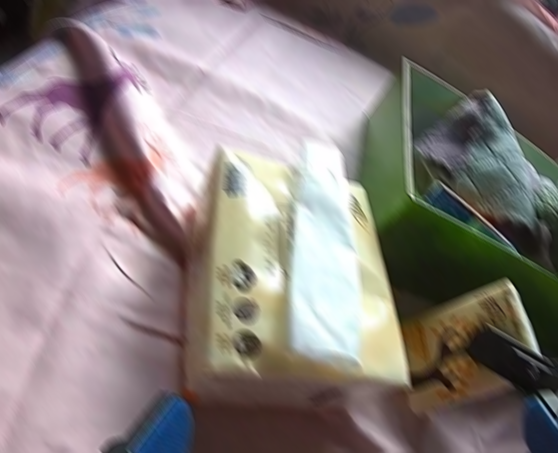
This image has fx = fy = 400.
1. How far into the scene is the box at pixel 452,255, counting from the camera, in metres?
Around 0.223m.
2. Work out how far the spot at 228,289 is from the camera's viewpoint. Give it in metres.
Around 0.149m.
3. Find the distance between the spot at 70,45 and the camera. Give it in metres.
Around 0.280m.
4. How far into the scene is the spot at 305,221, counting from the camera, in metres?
Around 0.174m.
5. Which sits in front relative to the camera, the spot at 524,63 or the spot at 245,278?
The spot at 245,278.
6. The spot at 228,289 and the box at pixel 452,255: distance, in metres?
Around 0.144m.
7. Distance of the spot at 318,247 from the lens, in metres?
Around 0.168m.
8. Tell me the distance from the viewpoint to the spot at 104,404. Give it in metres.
Around 0.149m.
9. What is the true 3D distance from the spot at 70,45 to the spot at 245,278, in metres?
Around 0.275m.
